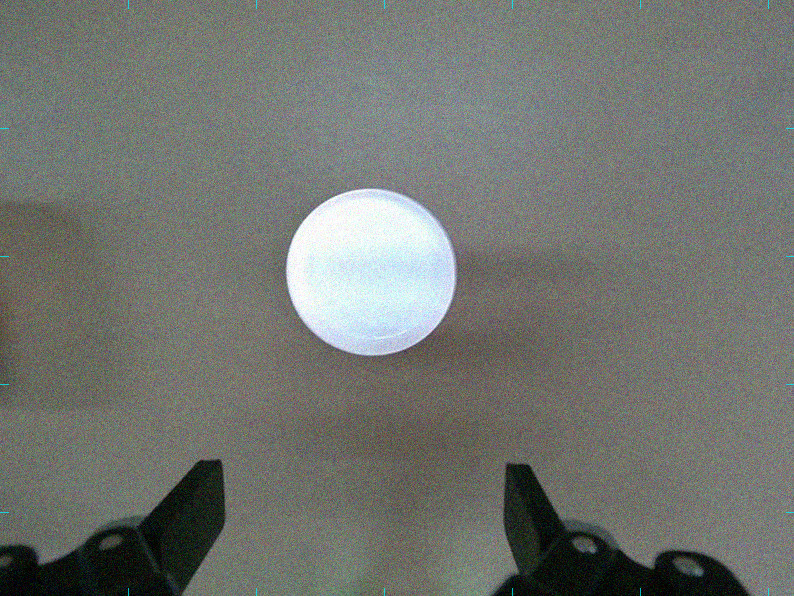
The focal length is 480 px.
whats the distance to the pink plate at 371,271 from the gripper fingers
around 15.2 inches
